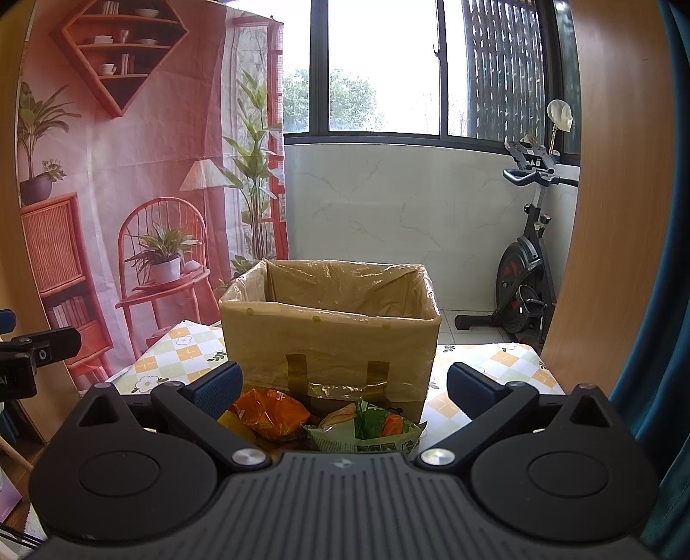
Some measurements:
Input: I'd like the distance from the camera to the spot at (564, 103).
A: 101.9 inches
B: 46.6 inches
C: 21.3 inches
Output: B: 46.6 inches
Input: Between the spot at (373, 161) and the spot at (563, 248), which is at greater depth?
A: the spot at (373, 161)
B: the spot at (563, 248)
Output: A: the spot at (373, 161)
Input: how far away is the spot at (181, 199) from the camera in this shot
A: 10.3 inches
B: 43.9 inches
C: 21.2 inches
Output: B: 43.9 inches
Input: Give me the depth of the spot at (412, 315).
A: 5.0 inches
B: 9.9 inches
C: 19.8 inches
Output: C: 19.8 inches
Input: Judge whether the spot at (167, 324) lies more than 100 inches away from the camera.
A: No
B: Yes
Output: A: No
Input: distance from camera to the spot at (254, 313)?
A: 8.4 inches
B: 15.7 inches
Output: B: 15.7 inches
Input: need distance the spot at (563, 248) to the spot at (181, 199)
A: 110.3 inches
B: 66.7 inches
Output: B: 66.7 inches
